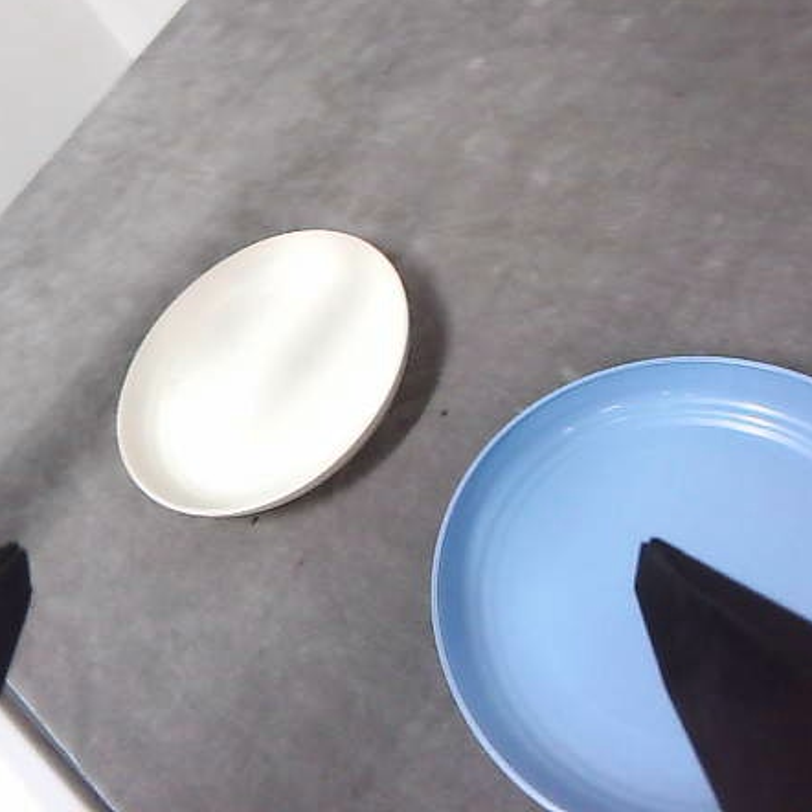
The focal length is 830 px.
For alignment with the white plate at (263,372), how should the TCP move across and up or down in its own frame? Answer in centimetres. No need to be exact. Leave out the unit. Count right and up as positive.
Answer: -4, -12
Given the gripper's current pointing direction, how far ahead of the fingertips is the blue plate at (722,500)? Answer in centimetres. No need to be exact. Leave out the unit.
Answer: 20
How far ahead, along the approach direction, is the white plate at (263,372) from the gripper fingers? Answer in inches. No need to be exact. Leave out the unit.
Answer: 15
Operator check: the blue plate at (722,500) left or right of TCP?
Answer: right
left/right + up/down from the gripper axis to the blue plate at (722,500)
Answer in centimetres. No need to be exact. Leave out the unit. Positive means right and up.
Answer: 16, -11
